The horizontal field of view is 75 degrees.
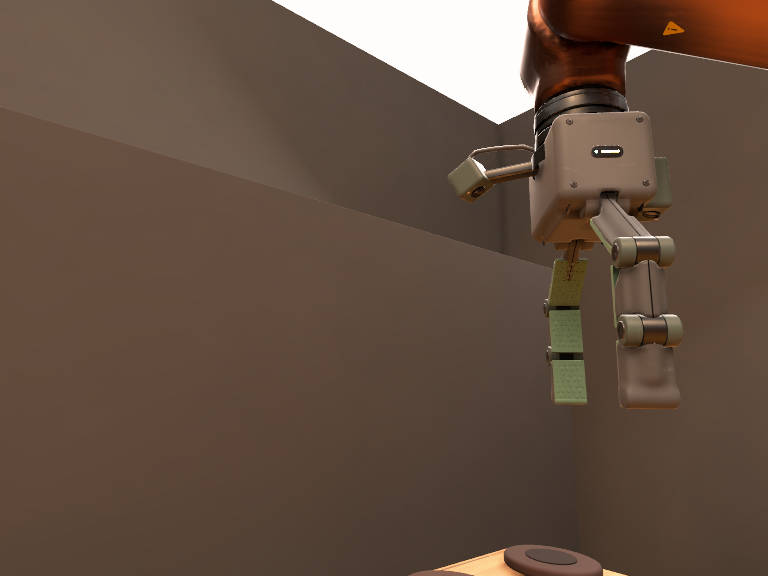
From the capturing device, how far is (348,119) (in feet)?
7.18

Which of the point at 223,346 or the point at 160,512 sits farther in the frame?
the point at 223,346

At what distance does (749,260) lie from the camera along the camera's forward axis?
6.171 feet

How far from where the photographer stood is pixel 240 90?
6.124 feet

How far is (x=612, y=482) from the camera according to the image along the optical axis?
2.15 metres

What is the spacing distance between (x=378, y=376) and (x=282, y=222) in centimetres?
38.2

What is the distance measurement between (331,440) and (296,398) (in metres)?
0.12

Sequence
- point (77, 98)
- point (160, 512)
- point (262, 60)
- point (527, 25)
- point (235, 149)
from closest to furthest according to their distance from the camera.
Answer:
point (527, 25) < point (160, 512) < point (77, 98) < point (235, 149) < point (262, 60)

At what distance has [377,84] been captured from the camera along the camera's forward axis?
2.34 meters

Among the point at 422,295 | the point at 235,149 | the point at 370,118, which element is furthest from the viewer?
the point at 370,118

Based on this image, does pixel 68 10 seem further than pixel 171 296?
Yes

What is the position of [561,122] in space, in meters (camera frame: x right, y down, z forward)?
(0.111, -0.104, 0.316)

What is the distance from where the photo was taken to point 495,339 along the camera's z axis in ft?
4.47

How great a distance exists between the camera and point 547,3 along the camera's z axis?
32.1 cm

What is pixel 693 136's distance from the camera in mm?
2095

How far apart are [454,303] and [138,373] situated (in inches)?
29.69

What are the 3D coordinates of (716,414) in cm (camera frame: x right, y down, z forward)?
(125.1, 47.6, 189.3)

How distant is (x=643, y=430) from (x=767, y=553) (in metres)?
0.54

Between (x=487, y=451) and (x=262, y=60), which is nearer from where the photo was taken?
(x=487, y=451)

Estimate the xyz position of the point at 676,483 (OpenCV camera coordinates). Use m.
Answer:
(1.141, 0.763, 1.963)

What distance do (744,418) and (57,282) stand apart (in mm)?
2145

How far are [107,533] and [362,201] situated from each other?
1.65 m

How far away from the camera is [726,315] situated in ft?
6.28
